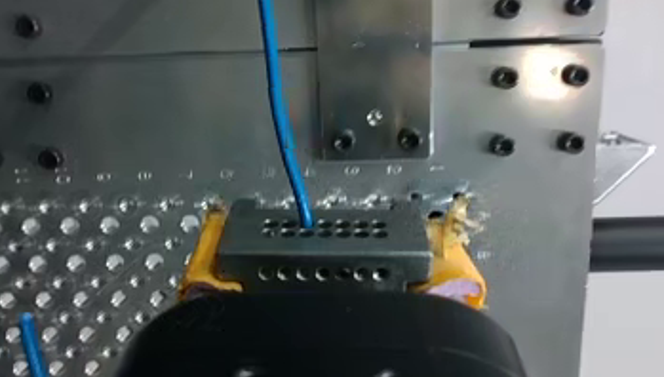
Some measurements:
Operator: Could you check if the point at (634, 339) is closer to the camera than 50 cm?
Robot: yes
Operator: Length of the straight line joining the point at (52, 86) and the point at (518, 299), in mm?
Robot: Straight line: 246 mm.
